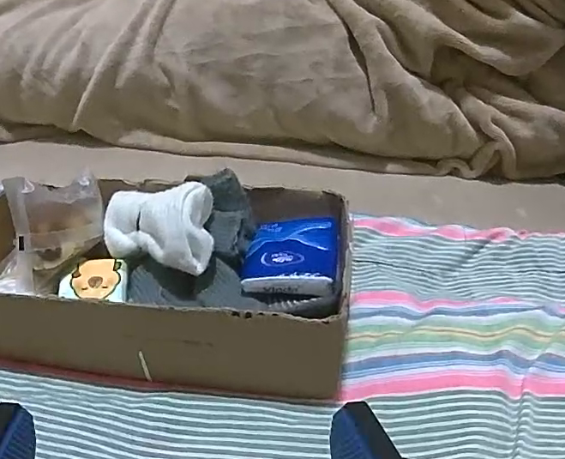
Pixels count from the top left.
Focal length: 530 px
Can the camera see the rectangular cardboard box right now? (yes/no)
Answer: yes
